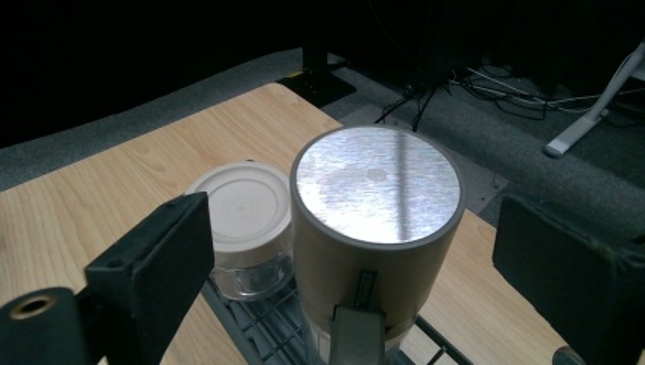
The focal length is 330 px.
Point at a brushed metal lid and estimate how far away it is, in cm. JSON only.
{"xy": [378, 186], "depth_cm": 10.2}
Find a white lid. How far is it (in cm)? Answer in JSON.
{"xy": [245, 186], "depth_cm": 23.9}
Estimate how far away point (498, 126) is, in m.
1.525
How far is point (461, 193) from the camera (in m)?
0.101
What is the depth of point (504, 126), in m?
1.525
